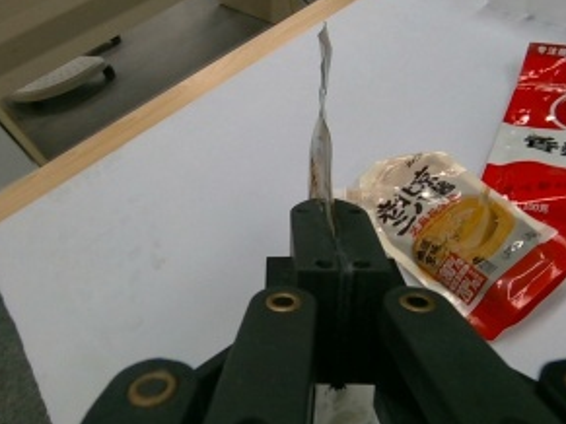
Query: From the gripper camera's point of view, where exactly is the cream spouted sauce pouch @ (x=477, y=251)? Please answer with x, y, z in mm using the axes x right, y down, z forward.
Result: (130, 28, 280)
